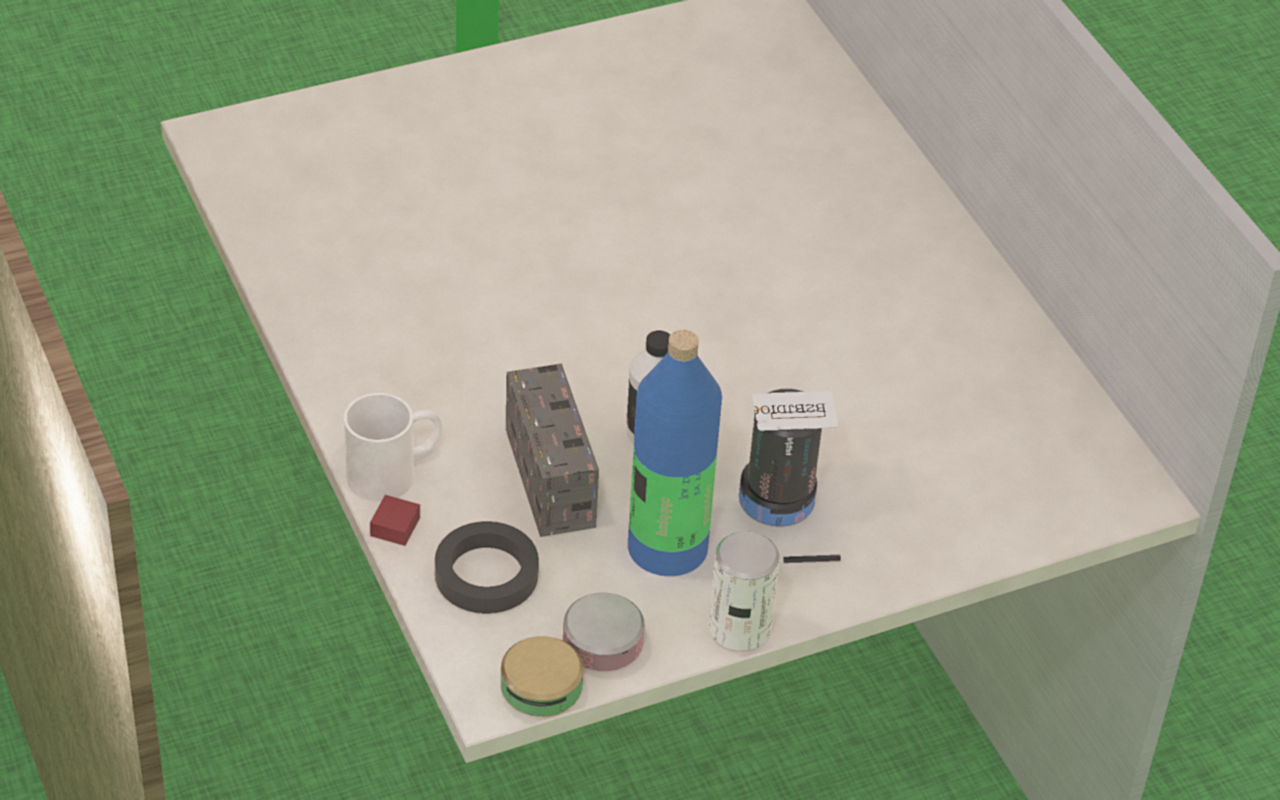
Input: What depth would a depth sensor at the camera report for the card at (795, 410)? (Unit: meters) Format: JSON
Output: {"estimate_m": 3.01}
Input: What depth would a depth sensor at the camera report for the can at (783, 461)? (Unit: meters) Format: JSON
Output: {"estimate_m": 3.01}
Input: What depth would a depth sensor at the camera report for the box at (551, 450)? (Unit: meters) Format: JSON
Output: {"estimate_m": 3.02}
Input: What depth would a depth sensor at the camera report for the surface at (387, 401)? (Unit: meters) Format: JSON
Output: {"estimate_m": 3.08}
